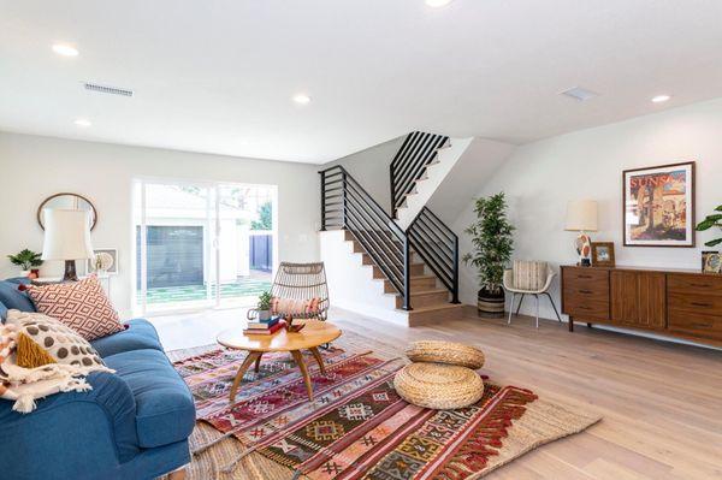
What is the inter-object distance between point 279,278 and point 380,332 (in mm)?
1393

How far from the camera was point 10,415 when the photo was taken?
1390mm

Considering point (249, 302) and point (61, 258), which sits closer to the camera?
point (61, 258)

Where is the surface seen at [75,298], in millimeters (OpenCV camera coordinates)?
(-1955, 403, 2672)

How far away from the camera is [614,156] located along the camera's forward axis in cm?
468

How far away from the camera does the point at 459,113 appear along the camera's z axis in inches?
167

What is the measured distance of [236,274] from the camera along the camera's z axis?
6.60 m

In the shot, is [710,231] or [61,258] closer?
[61,258]

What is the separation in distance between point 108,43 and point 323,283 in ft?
9.89

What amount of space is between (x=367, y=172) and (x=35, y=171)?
509 centimetres

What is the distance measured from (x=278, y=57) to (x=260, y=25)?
0.42 metres

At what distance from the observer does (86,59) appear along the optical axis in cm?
289

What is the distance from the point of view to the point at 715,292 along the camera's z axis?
11.7 ft

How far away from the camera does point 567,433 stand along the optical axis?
2275 millimetres

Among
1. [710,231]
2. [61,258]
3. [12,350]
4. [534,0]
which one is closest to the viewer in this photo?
[12,350]

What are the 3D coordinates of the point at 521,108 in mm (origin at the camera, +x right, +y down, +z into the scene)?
(1685, -1376, 4098)

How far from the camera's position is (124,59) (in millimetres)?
2887

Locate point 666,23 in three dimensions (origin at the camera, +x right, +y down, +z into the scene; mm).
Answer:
(1906, -1354, 2441)

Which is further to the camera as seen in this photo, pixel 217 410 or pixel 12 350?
pixel 217 410

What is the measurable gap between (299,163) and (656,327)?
566cm

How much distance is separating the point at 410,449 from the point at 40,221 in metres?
5.43

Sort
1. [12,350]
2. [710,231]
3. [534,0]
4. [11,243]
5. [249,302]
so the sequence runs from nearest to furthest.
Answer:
[12,350], [534,0], [710,231], [11,243], [249,302]

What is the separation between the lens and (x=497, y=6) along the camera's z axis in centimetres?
226
